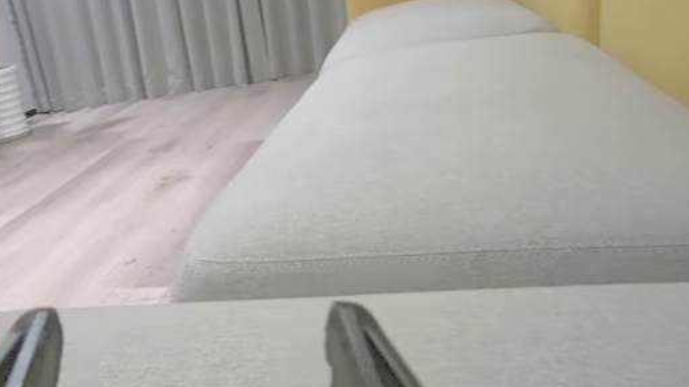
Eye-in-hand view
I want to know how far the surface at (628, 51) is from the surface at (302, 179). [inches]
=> roughly 32.4 inches
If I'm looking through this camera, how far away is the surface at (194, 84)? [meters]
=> roughly 3.803 meters
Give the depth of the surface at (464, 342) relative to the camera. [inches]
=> roughly 14.2 inches
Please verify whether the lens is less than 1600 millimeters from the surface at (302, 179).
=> yes
